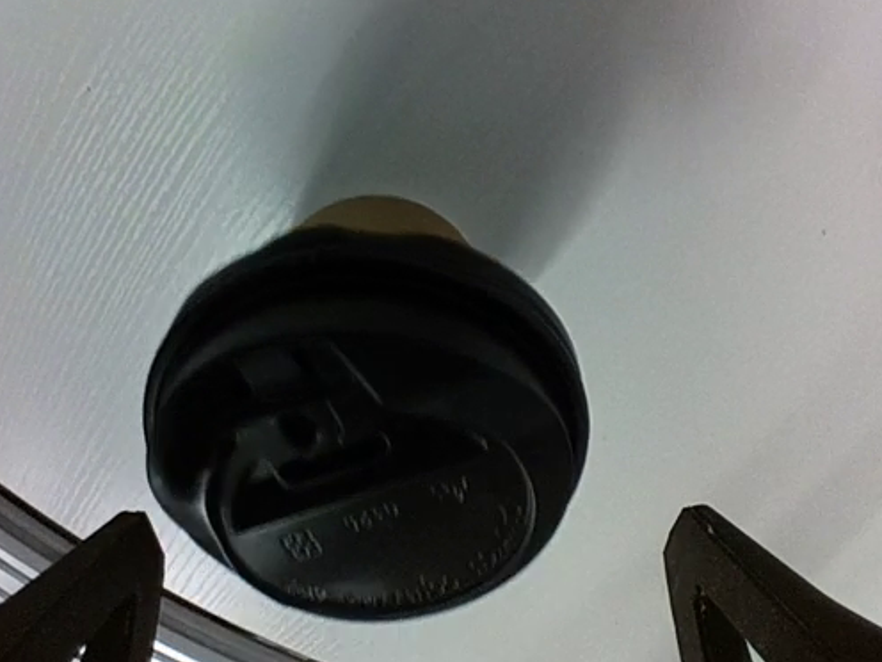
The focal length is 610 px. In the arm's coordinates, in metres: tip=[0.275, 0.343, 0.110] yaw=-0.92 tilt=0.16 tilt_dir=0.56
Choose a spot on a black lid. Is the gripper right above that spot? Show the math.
Black lid: at (368, 413)
Going straight down, the gripper lands at: (412, 512)
Offset right in the image ≈ -0.006 m
Offset up in the image ≈ 0.022 m
Image right, in the arm's axes = (cos(yaw), sin(yaw)) = (cos(-0.92), sin(-0.92)) = (0.606, -0.796)
Image up, in the arm's axes = (-sin(yaw), cos(yaw)) = (0.796, 0.606)
Move = offset right · image right + offset up · image up = -0.006 · (0.606, -0.796) + 0.022 · (0.796, 0.606) = (0.014, 0.018) m
New position = tip + move = (0.275, 0.343) + (0.014, 0.018) = (0.289, 0.361) m
Distance to move = √(0.014² + 0.018²) = 0.023 m
Lined up (within 0.02 m)? 0.023 ≥ 0.02, so no
